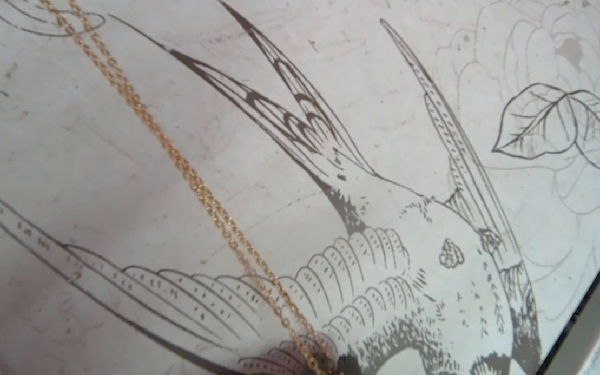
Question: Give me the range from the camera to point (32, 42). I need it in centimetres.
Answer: 10.6 cm or so.

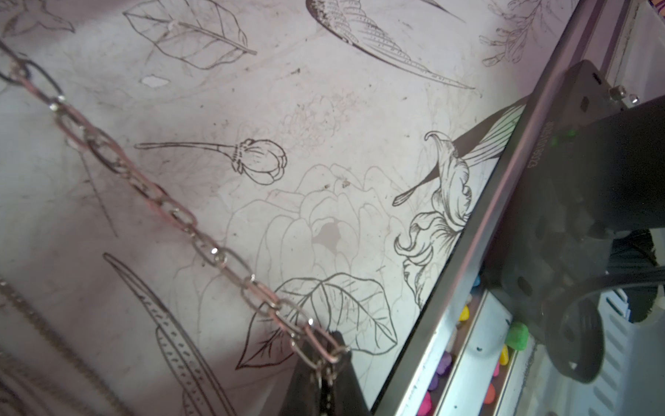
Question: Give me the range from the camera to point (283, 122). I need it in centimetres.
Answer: 11.2 cm or so.

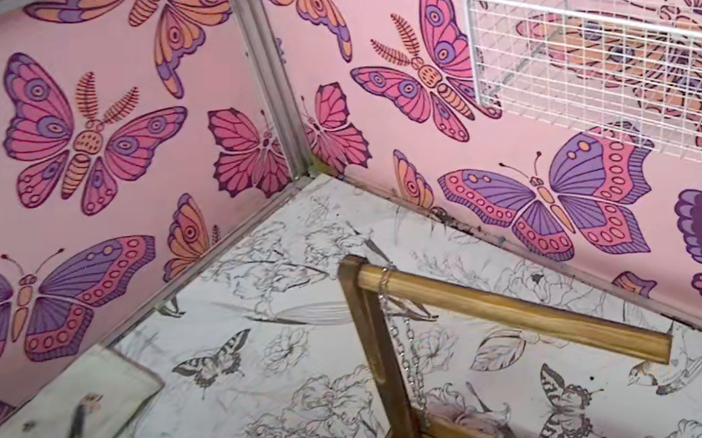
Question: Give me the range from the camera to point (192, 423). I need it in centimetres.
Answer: 69.4 cm or so.

